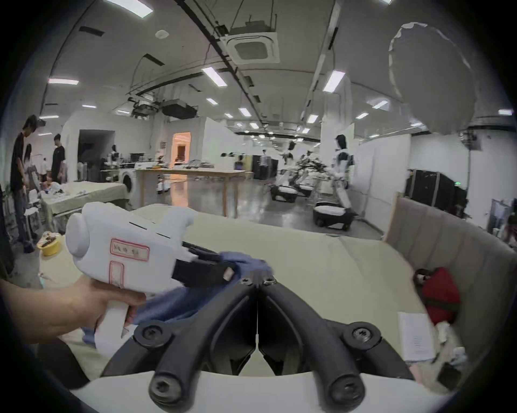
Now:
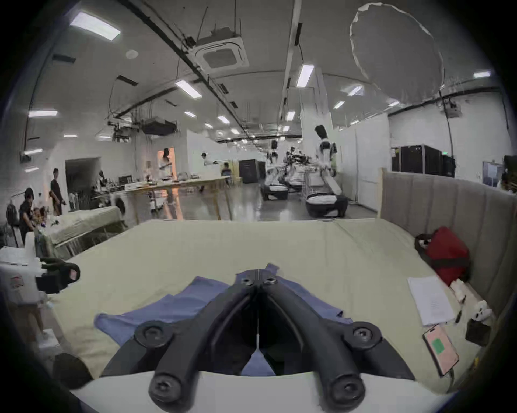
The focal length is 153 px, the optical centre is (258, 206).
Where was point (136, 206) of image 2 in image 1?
[144, 185]
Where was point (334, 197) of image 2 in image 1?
[343, 209]
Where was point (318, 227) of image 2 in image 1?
[323, 240]
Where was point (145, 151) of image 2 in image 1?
[162, 131]
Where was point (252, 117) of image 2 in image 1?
[273, 113]
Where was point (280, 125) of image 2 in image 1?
[300, 126]
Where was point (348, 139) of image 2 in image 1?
[367, 153]
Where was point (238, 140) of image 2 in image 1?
[256, 134]
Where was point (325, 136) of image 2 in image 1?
[344, 147]
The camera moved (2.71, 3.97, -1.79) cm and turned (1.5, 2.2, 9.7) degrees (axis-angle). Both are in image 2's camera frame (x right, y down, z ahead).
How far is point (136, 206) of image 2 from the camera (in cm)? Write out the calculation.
Match in image 1: (144, 185)
Lens distortion: too large to triangulate
Depth ≈ 215.2 cm
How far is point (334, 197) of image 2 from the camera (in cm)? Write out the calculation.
Match in image 1: (343, 209)
Lens distortion: too large to triangulate
Depth ≈ 228.4 cm
